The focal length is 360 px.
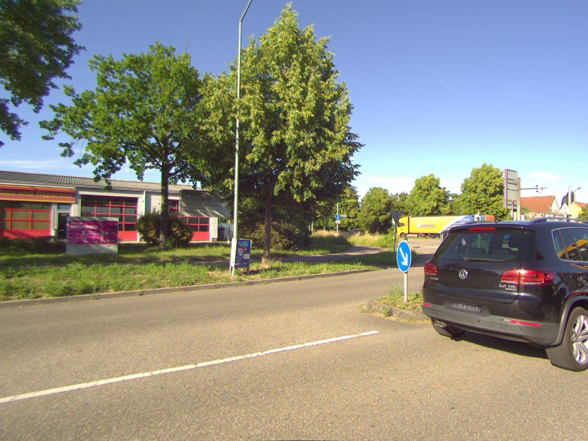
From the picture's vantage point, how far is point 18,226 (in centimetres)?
2569

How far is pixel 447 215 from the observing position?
57565 mm

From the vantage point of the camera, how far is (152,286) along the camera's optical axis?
9.57 m

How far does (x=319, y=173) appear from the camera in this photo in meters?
13.0

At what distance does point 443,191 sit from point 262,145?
6377cm

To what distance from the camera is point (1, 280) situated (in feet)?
27.3

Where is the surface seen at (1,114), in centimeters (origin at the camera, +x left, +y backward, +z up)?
(730, -925, 256)

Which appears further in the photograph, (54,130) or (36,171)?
(36,171)

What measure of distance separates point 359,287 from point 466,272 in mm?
5631

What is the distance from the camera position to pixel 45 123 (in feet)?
54.8

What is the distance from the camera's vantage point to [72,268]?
10718 mm

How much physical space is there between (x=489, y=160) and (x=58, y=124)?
62.4m

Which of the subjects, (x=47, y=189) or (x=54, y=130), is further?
(x=47, y=189)

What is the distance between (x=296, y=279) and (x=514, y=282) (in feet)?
27.0

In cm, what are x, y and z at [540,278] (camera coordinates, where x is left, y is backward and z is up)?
(-264, -380, -59)

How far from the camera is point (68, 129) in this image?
1712 cm

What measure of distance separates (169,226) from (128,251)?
3.04 metres

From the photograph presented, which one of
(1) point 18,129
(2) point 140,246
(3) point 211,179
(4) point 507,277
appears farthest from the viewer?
(2) point 140,246

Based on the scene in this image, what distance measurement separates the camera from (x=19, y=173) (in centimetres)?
2844

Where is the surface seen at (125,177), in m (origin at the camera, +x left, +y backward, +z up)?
(16.47, -35.99, 4.05)

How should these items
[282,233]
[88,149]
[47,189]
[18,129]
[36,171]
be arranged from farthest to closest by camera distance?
[36,171] → [47,189] → [282,233] → [88,149] → [18,129]

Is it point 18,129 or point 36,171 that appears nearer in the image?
point 18,129

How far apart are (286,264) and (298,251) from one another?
7.82 metres
